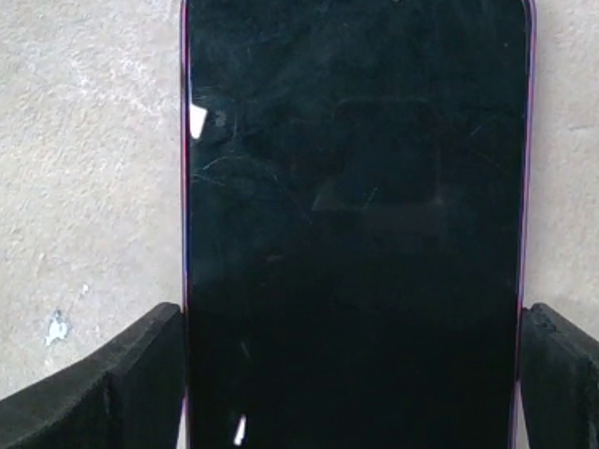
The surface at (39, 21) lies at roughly 0.167 m from the camera.
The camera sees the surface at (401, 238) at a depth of 0.141 m.
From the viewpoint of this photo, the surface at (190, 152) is 0.146 m away.
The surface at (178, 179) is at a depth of 0.166 m.
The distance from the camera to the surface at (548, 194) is 0.155 m.
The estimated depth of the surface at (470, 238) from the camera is 0.139 m.
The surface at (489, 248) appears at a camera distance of 0.139 m.
